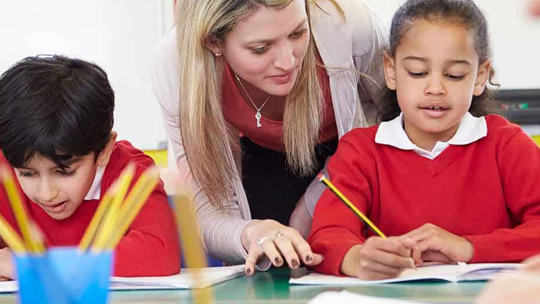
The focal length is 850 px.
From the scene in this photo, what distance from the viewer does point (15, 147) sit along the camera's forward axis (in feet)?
5.09

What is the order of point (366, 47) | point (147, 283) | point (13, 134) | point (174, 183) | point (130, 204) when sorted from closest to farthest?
point (174, 183) → point (130, 204) → point (147, 283) → point (13, 134) → point (366, 47)

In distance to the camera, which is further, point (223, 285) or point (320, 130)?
point (320, 130)

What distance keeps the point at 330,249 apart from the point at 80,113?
1.82 ft

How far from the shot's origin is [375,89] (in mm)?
1917

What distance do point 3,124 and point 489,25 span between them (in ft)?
7.57

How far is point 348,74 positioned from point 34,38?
1807 mm

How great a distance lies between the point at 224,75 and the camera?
1.81 meters

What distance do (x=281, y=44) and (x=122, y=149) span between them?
1.35ft

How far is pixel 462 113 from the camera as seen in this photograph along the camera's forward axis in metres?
1.68

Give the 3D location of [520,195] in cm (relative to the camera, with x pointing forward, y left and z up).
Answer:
(159, -47, -8)

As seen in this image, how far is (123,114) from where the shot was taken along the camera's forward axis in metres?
3.30

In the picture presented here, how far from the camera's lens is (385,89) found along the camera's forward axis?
6.25ft

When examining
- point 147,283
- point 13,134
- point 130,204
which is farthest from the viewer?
point 13,134

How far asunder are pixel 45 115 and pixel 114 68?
1748mm

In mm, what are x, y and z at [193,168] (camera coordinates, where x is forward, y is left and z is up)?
(1749, 158, -33)

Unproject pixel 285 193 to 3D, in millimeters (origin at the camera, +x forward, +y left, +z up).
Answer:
(2006, -36, -98)

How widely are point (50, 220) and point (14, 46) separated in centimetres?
173

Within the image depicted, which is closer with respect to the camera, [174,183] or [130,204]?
[174,183]

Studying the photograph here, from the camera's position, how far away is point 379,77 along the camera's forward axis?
192 centimetres

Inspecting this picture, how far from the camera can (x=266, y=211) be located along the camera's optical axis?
2028 millimetres

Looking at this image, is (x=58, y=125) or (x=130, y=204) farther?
(x=58, y=125)

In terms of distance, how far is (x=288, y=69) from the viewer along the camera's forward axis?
1.66 metres
